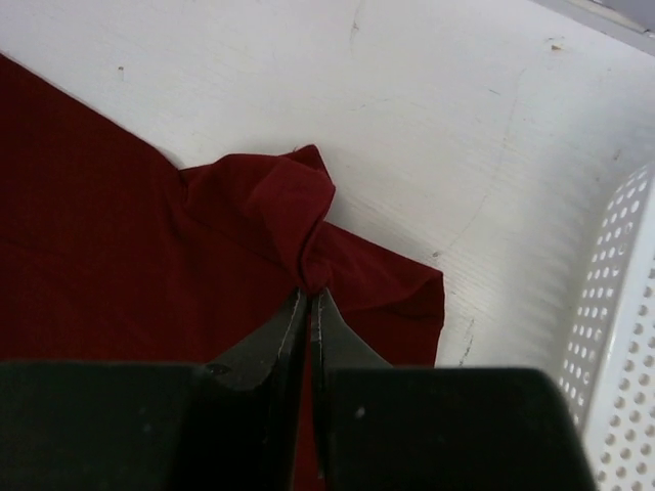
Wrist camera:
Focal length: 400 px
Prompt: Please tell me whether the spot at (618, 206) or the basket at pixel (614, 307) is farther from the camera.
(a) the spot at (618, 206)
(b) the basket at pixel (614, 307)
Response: a

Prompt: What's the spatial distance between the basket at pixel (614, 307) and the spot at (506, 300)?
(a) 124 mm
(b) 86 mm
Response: b

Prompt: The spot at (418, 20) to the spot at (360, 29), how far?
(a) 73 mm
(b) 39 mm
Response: b

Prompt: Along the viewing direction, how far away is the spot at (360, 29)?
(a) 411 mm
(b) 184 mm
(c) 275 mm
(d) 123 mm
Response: c

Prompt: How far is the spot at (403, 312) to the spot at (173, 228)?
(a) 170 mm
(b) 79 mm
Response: a

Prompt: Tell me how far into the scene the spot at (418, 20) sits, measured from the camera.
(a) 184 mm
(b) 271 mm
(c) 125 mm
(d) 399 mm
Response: b

